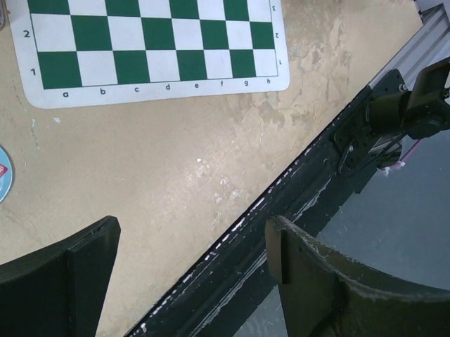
Side offset from my fingertips to the board located at (109, 52)? Lining my fingers up with the board located at (109, 52) takes a sideways move of 105 millimetres left.
